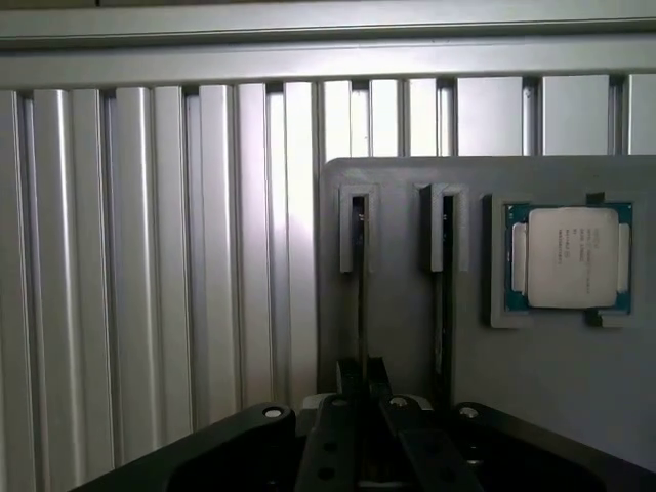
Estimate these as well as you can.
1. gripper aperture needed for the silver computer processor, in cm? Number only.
3.7
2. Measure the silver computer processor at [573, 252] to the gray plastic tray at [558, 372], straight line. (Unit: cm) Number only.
5.7
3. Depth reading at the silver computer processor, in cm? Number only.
16.6
